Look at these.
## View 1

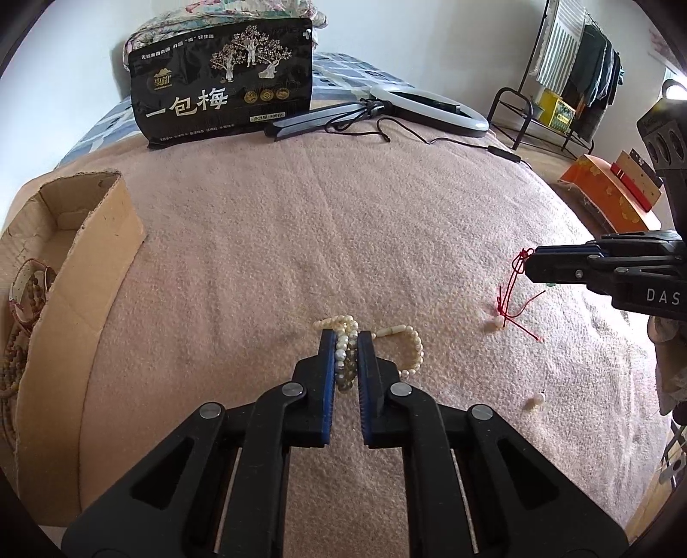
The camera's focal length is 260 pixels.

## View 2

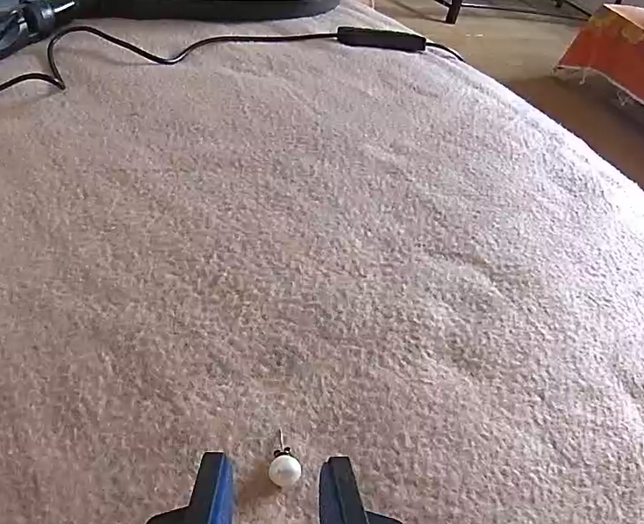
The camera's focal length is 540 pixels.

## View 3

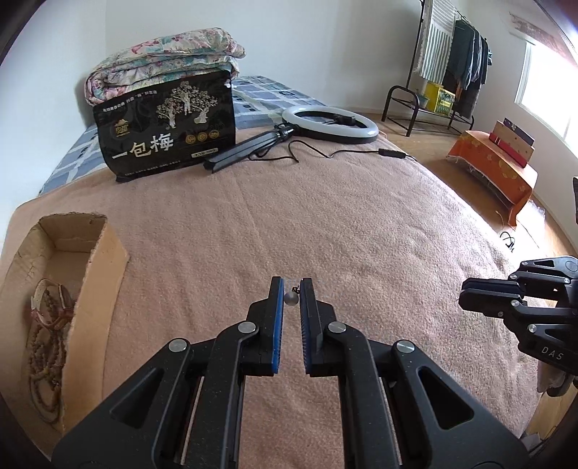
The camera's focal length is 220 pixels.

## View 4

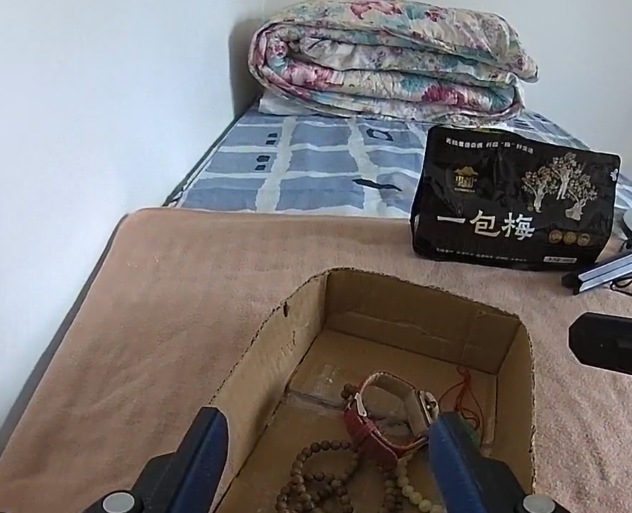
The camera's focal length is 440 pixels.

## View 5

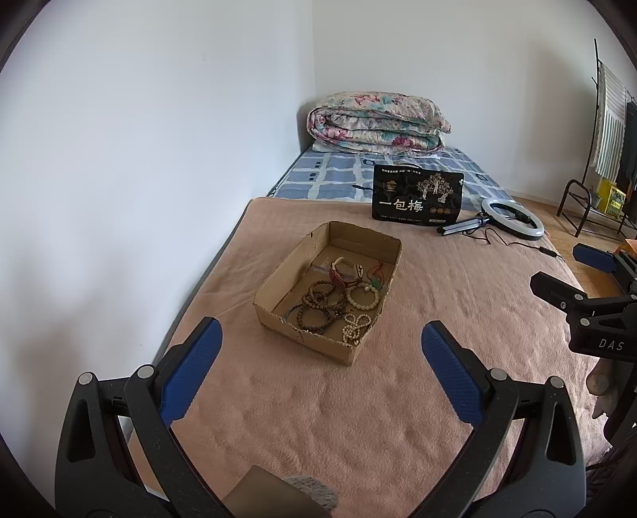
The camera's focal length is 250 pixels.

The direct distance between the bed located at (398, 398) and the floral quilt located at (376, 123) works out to 46.4 in.
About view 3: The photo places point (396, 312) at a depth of 7.6 in.
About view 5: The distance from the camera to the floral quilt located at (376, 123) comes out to 42.8 in.
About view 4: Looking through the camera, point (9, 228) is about 11.5 in away.
